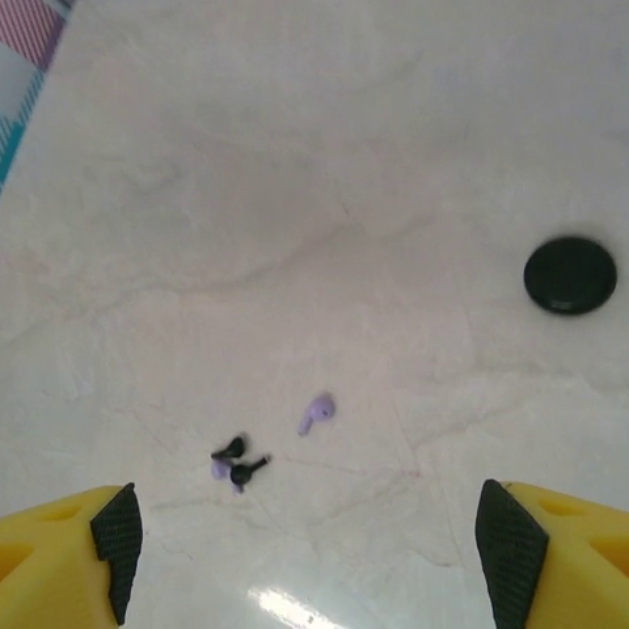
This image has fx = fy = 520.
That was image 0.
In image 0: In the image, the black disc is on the right.
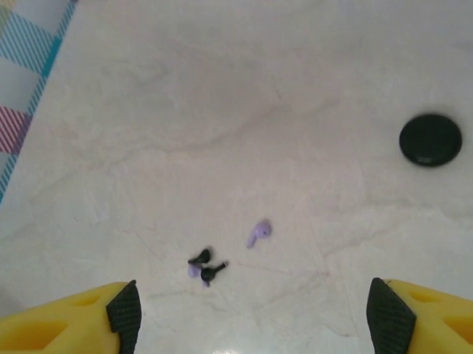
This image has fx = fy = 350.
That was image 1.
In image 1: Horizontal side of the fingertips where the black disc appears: right
